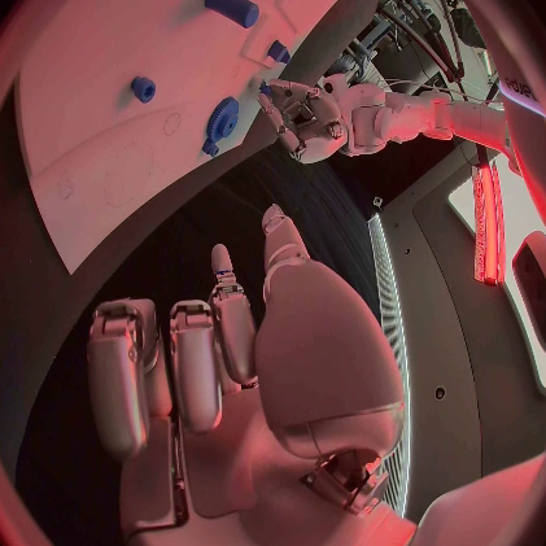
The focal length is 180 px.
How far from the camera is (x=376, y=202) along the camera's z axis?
2.66m

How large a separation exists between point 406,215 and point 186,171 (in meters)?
2.93

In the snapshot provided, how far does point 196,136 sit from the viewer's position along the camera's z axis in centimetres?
20.7

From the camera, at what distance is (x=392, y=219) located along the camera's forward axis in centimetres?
240.3

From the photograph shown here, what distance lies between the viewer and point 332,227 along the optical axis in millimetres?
1537

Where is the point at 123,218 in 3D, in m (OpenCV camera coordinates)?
(-0.183, -0.057, 0.166)

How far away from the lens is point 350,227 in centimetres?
196.2

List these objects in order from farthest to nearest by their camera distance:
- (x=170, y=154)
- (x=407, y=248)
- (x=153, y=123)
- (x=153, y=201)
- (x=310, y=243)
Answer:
1. (x=407, y=248)
2. (x=310, y=243)
3. (x=153, y=201)
4. (x=170, y=154)
5. (x=153, y=123)

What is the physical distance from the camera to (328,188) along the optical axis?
1.86 meters

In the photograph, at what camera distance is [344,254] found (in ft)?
5.04

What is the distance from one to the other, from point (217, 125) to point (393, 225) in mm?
2928

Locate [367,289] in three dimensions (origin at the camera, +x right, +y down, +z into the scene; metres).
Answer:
(1.015, 0.135, 1.718)

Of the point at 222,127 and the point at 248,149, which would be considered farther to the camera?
the point at 248,149

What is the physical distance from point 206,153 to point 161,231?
154 millimetres

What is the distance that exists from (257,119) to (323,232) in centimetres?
106.2

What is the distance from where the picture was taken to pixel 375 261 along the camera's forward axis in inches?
91.18

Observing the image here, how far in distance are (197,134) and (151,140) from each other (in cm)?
8.6

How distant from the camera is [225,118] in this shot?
21.6 cm

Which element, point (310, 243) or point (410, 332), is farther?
point (410, 332)

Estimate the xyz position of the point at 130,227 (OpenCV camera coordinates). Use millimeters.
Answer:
(-219, -59, 214)

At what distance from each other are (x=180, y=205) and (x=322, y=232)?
1.16 m

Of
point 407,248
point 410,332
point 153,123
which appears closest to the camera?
point 153,123
